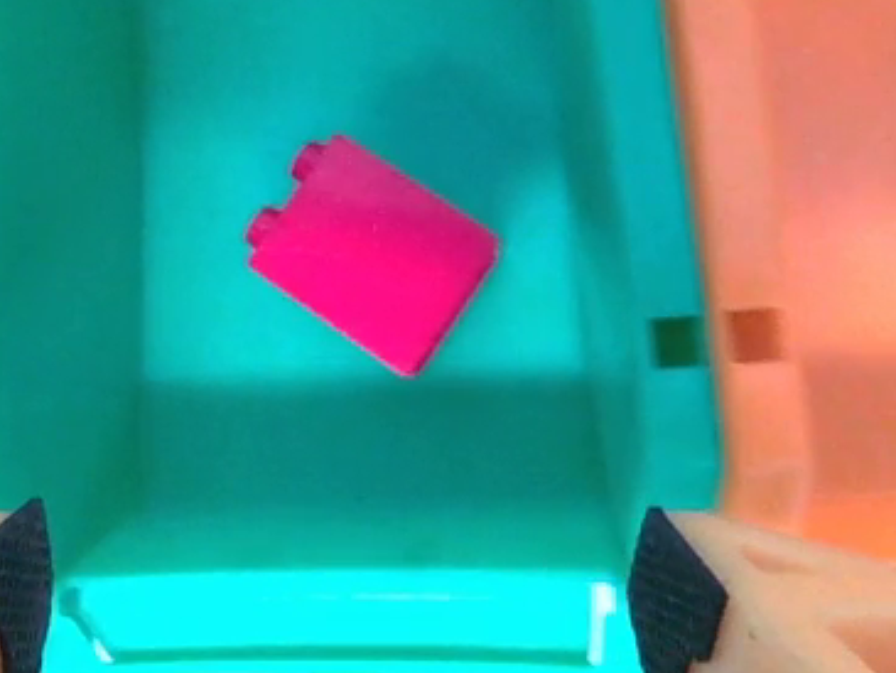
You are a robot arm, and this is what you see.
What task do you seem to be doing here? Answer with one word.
Picking
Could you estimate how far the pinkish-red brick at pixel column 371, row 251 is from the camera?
0.178 meters
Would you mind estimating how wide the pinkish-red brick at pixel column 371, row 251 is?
0.038 meters
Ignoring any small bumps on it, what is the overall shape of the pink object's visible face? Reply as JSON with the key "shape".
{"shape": "rectangular"}
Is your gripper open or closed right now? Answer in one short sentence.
My gripper is open.
